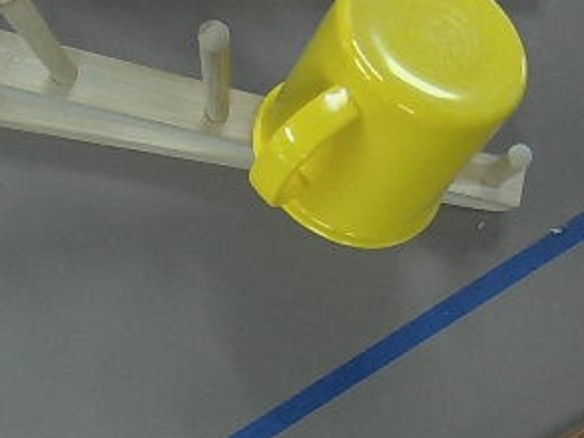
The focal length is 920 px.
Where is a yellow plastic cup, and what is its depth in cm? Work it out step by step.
Position in the image: (395, 102)
Endpoints: (307, 48), (469, 160)
Span in the image = sqrt((469 - 307)^2 + (160 - 48)^2) = 197 px
Physical span: about 6.3 cm
Distance from the camera = focal length * physical span / span in the image = 920 * 6.3 / 197 = 29.4 cm
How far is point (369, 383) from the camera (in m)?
0.389
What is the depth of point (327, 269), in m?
0.390
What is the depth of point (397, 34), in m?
0.281
